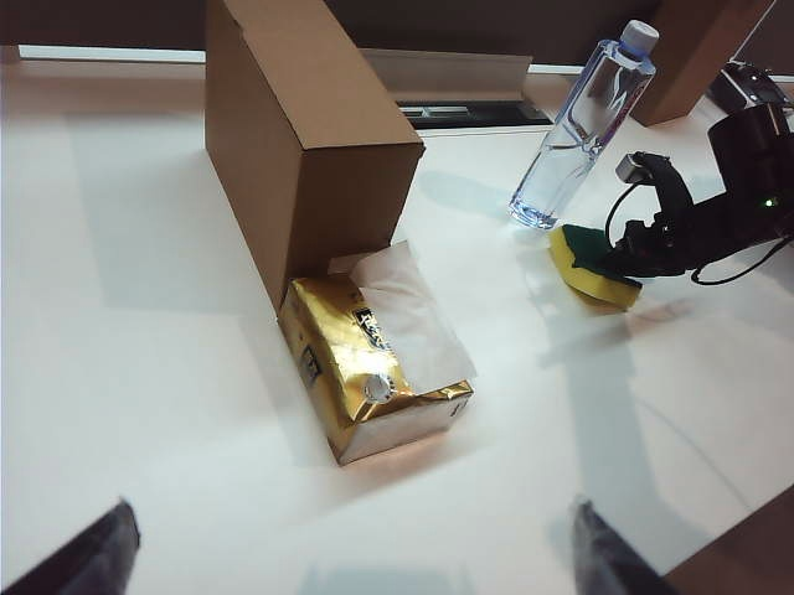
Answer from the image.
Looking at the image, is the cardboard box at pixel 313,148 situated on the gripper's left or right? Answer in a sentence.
The cardboard box at pixel 313,148 lies to the gripper's left.

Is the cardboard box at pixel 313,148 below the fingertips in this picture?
No.

